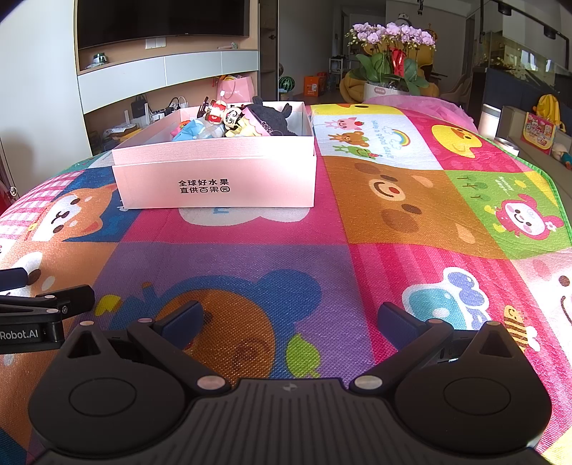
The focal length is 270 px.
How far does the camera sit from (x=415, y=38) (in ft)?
2.630

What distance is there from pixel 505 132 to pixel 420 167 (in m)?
1.779

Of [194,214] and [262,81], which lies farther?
[262,81]

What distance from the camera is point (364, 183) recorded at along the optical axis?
29.0 centimetres

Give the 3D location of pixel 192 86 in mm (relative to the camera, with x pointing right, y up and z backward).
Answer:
(-783, 1225, -1761)

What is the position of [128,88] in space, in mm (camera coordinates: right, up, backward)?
(-841, 790, -1026)

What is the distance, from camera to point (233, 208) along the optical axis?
24.4 cm

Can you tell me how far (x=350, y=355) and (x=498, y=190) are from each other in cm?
37.4

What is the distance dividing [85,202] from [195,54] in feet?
5.286

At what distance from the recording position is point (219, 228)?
0.220m

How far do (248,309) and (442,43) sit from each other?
229.07 inches

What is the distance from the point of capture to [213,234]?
214mm

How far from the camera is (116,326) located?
13.8 cm

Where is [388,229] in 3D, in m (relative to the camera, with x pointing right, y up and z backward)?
(0.085, 0.010, -0.221)

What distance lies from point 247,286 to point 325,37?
17.777 ft

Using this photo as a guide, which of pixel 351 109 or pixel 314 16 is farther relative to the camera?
pixel 314 16

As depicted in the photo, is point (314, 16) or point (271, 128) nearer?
point (271, 128)

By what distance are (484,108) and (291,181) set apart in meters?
0.789

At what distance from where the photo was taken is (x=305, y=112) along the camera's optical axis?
291mm

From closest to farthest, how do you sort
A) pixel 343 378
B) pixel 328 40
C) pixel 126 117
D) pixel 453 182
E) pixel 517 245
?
1. pixel 343 378
2. pixel 517 245
3. pixel 453 182
4. pixel 126 117
5. pixel 328 40

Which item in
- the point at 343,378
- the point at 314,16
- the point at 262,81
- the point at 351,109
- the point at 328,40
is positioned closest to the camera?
the point at 343,378

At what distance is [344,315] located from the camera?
153 millimetres

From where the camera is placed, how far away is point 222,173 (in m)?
0.222
